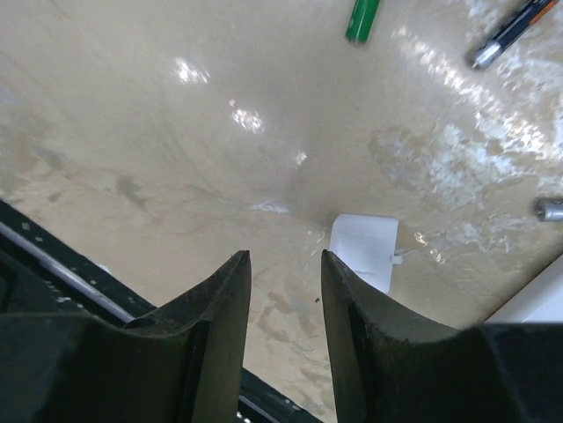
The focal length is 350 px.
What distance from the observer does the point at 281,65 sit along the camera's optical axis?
0.172 meters

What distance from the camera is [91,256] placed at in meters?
0.245

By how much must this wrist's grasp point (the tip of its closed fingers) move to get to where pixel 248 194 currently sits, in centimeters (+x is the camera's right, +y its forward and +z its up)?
(-2.2, 5.2, 3.1)

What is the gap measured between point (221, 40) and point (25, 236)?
0.208 meters

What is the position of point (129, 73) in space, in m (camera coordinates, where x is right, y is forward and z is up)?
(-0.088, 0.190, 0.079)

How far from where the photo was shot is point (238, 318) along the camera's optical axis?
11.0 centimetres

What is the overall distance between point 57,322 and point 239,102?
165mm

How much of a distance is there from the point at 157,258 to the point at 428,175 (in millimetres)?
177

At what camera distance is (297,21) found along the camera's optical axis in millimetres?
163

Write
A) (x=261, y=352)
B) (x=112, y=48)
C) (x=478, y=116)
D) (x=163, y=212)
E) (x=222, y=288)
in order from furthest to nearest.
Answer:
(x=261, y=352) → (x=163, y=212) → (x=112, y=48) → (x=478, y=116) → (x=222, y=288)

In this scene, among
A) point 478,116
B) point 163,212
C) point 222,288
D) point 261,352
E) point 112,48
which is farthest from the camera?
point 261,352

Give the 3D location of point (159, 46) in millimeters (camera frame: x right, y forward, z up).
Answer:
(-68, 181, 90)

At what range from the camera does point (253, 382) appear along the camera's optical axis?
257 mm

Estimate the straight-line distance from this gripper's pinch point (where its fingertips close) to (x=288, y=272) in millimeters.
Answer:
68

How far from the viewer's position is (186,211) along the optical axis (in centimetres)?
21.5

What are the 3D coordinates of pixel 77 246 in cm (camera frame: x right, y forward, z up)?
(-15.0, 24.4, -2.1)

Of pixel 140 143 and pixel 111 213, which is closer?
pixel 140 143

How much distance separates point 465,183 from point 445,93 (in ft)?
0.150

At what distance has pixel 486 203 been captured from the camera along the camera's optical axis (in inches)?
6.88

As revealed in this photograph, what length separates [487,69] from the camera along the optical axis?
0.154 m

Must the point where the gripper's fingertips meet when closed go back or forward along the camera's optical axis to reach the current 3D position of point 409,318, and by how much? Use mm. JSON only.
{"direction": "back", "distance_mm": 72}

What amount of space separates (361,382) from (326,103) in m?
0.140

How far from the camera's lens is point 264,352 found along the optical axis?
0.798 feet

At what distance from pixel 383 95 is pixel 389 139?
22 millimetres

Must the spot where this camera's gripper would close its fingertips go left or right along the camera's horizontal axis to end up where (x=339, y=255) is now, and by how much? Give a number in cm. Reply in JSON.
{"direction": "right", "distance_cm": 3.1}

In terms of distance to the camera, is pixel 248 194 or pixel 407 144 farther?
pixel 248 194
